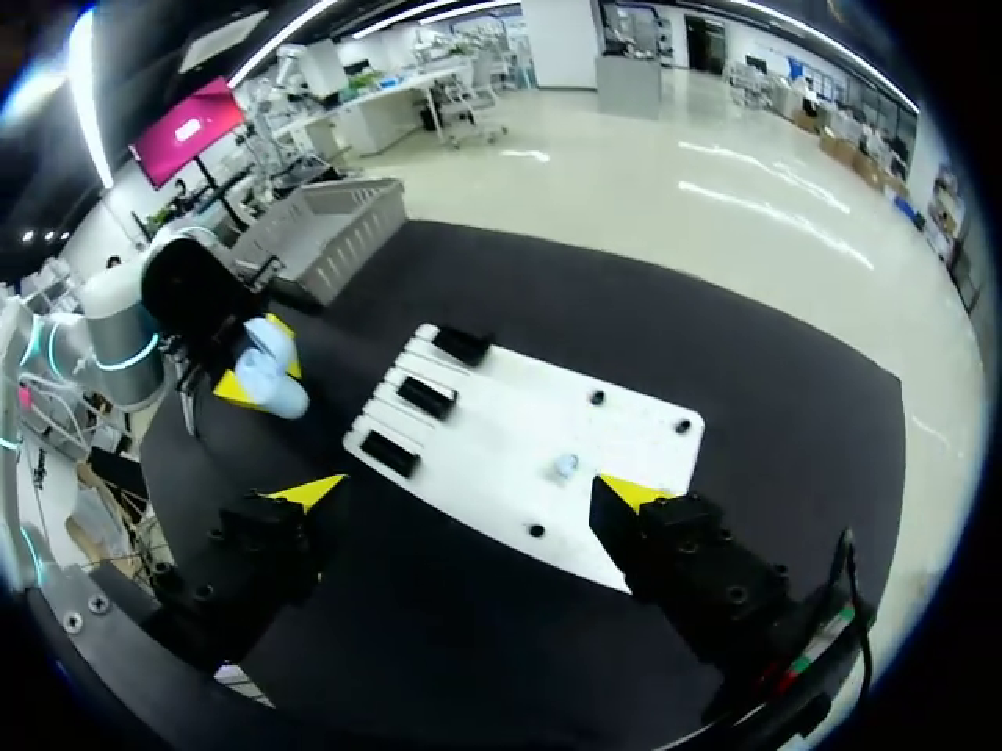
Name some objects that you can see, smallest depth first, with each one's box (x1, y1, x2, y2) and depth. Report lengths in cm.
- small light blue object: [554, 454, 579, 480]; 22.1 cm
- white plastic board: [343, 324, 705, 591]; 26.4 cm
- gray plastic crate: [233, 178, 407, 305]; 57.4 cm
- white desk: [332, 64, 468, 155]; 288.3 cm

